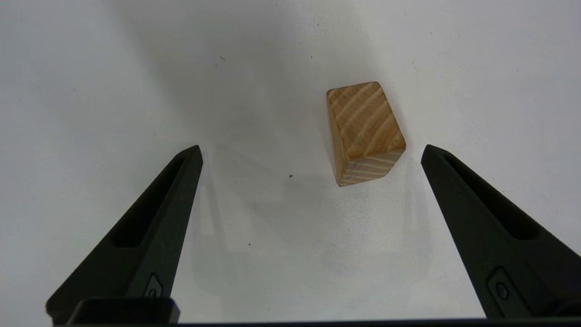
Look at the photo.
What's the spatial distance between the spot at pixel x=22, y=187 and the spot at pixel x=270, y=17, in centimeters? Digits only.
12.9

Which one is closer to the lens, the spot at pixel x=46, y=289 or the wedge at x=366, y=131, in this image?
wedge at x=366, y=131

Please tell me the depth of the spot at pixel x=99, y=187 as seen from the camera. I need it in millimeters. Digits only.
132

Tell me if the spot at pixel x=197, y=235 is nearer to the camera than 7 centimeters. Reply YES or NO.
NO

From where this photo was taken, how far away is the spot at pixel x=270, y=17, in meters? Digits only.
0.118

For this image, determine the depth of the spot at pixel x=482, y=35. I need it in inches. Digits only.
5.3

